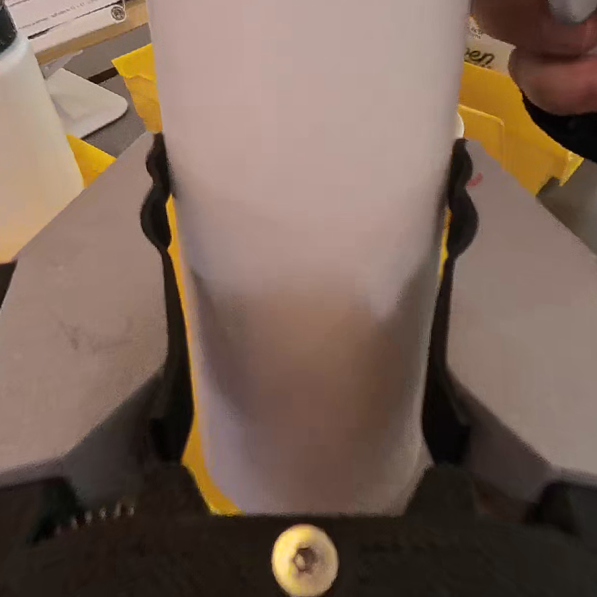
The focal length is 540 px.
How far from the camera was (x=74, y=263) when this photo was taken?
9.1 cm

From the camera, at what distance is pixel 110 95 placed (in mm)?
549

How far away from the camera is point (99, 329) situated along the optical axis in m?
0.081

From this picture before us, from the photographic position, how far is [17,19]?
0.387 m

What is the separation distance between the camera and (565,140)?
16.6 centimetres

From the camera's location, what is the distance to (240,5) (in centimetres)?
8.5

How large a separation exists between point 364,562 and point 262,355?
80mm

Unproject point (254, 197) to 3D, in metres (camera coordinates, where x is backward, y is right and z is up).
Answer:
(-0.107, -0.009, 0.021)

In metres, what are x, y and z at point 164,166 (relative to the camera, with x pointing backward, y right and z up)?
(-0.124, -0.031, 0.032)

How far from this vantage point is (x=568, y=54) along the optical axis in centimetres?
14.0

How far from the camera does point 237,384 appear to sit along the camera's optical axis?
143mm

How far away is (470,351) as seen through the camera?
0.077 meters

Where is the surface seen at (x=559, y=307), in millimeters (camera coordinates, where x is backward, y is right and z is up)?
(-83, 39, -1)
